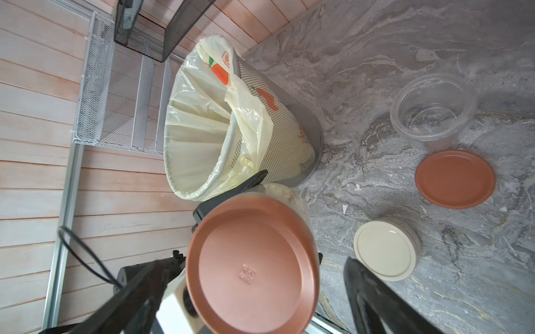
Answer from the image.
Prompt: With a reach of 870 millimeters from the fingertips, would the gripper be unable to touch the empty open jar without moving the arm?
Response: No.

Prompt: To reach the empty open jar, does the terracotta lid need to go left or right, judging by the image?
Response: Right.

Prompt: Looking at the empty open jar, would the terracotta lid have to come closer to the camera or go farther from it to end up there?
Response: Farther.

